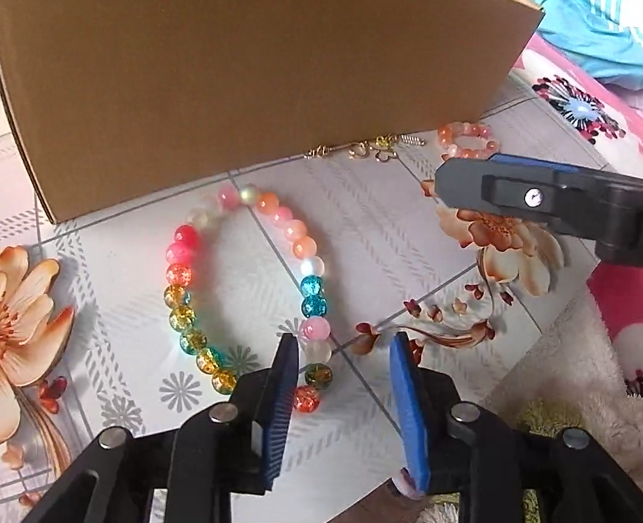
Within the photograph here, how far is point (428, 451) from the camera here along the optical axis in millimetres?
68

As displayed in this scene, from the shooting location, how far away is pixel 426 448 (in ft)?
0.226

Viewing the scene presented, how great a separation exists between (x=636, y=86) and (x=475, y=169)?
0.767 metres

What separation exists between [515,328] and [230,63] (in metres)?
0.178

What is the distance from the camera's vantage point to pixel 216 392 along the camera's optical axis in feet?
0.401

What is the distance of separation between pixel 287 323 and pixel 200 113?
0.091 meters

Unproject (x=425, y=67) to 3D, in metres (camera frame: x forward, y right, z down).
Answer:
(0.178, 0.056, -0.107)

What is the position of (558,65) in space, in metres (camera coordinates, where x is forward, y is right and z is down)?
(0.403, 0.342, -0.287)

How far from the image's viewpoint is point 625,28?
463 millimetres

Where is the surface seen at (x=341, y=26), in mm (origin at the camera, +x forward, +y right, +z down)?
(131, 7, -97)

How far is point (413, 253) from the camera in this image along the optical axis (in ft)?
0.587

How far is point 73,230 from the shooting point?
14.0cm

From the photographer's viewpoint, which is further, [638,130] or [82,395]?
[638,130]

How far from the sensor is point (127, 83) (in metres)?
0.106

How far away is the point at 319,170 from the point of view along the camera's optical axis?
19.5cm

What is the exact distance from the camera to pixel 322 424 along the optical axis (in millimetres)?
124

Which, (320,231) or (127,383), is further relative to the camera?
(320,231)

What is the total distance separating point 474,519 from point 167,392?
0.106 meters

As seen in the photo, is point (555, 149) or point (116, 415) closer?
point (116, 415)

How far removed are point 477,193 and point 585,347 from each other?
0.189 m

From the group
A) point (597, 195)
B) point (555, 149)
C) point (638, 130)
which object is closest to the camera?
point (597, 195)

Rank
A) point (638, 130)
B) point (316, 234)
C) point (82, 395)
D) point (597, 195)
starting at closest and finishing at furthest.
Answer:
point (597, 195) < point (82, 395) < point (316, 234) < point (638, 130)

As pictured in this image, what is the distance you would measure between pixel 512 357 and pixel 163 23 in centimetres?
20.0
